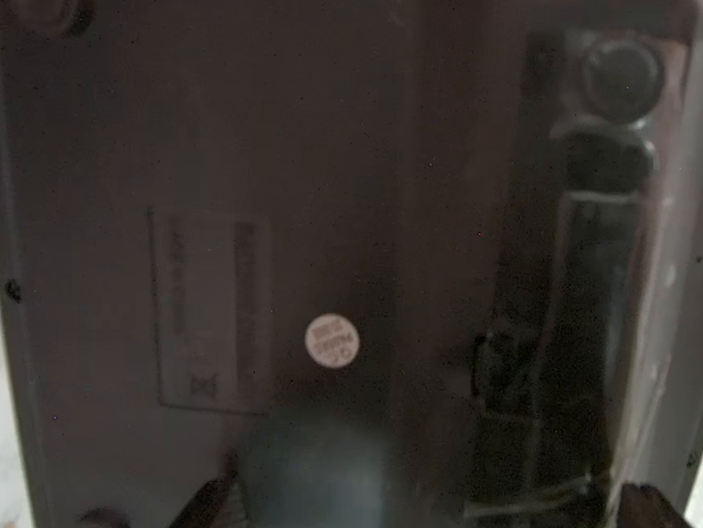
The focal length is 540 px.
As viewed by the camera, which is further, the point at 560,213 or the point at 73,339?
the point at 73,339

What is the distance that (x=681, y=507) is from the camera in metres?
0.127

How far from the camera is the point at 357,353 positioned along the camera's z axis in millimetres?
87

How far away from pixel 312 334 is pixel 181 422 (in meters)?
0.027

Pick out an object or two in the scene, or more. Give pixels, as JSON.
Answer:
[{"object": "dark calculator", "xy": [351, 158]}]

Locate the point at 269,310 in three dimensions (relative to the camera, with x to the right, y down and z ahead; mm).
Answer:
(-12, 6, 89)

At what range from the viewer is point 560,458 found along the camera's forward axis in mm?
81

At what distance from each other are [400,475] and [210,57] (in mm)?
67

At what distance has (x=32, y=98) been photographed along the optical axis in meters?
0.089

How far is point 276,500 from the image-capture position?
3.87 inches

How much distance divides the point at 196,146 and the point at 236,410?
0.132 ft

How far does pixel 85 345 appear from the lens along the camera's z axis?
0.099 meters

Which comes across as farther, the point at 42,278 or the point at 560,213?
the point at 42,278

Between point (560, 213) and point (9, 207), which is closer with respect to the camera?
point (560, 213)

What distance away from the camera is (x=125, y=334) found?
96 mm

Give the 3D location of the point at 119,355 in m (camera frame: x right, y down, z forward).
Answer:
(-0.036, 0.013, 0.097)

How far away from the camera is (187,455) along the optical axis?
0.328 ft

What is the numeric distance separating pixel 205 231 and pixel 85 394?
0.035 meters
